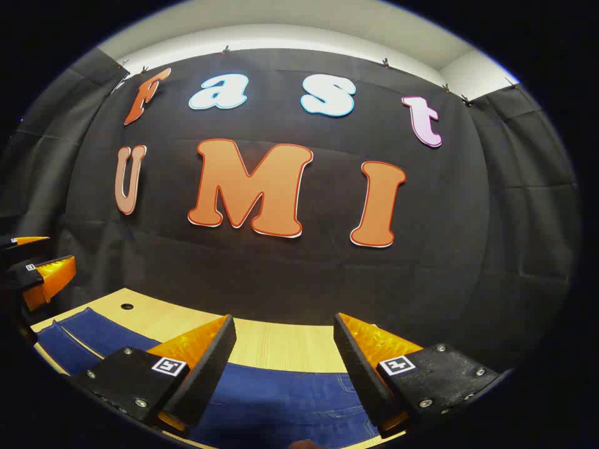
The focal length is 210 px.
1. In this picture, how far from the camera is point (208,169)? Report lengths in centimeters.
approximately 52.0 centimeters
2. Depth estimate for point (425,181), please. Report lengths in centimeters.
approximately 61.3 centimeters
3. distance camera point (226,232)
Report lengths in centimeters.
approximately 55.4 centimeters
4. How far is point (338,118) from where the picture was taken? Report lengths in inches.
approximately 22.1 inches
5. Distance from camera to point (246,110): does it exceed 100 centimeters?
nope
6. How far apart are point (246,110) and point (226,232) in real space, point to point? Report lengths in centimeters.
approximately 44.6 centimeters
